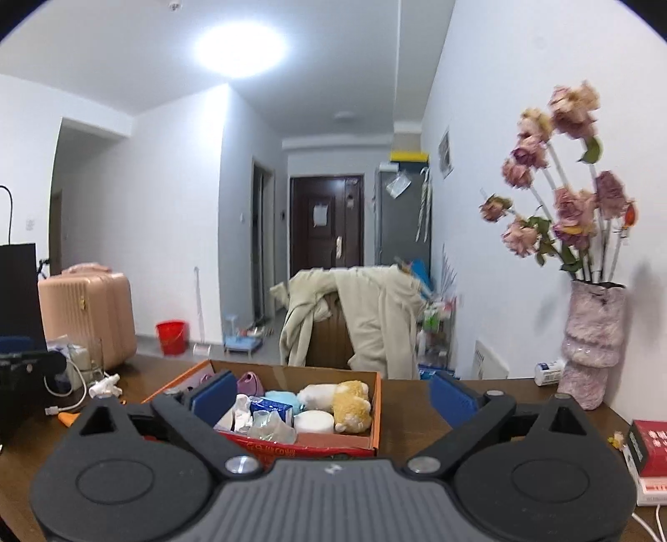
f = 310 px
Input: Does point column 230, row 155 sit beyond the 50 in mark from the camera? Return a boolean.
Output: True
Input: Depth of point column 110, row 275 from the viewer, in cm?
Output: 59.7 cm or so.
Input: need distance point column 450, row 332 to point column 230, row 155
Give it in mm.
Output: They're about 2606 mm apart.
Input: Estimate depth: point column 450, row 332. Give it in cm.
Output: About 199.6 cm.
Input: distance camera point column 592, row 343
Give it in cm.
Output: Close to 40.5 cm.
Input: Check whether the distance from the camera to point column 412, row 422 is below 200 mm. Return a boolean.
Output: False
